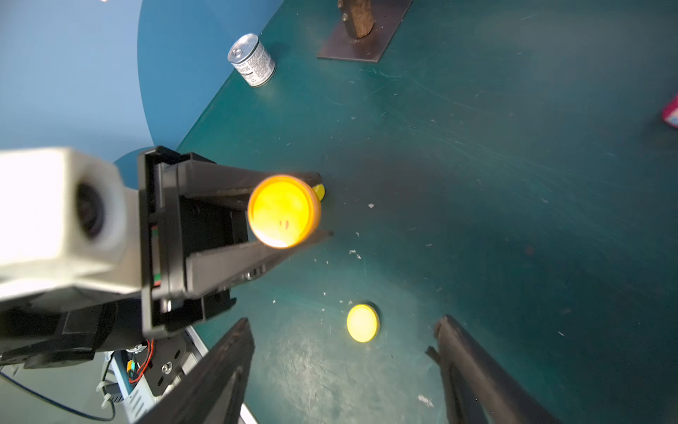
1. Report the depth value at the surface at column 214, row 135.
51.5 centimetres
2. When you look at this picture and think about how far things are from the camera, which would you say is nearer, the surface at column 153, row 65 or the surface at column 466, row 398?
the surface at column 466, row 398
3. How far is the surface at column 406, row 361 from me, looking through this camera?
23.5 centimetres
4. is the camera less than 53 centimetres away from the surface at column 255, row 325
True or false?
true
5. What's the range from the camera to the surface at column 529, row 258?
23.2 centimetres
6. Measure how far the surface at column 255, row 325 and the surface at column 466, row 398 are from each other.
28.7 centimetres
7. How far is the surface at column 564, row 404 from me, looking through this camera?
18.8 centimetres
